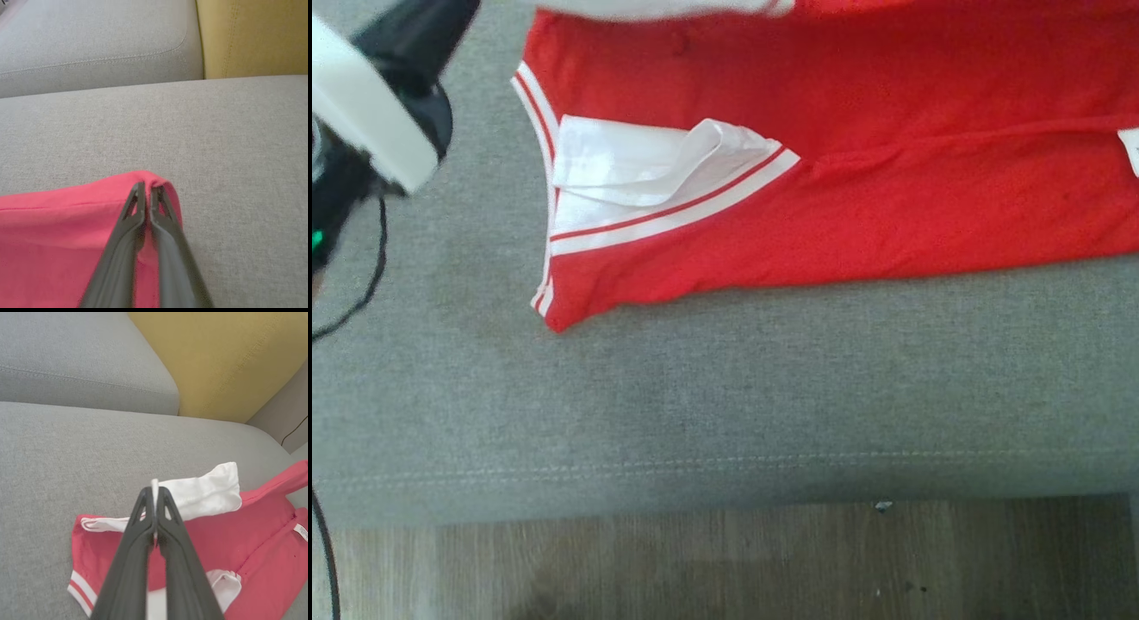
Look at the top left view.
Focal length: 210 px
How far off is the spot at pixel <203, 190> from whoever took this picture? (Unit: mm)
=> 191 mm
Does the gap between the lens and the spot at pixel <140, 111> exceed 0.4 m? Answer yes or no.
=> No
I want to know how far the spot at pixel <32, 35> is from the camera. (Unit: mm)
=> 498 mm
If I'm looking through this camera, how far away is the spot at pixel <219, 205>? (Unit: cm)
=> 18.2 cm
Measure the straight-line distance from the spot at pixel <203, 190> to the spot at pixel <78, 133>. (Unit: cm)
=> 16.2 cm
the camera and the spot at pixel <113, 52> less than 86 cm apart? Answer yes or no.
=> Yes
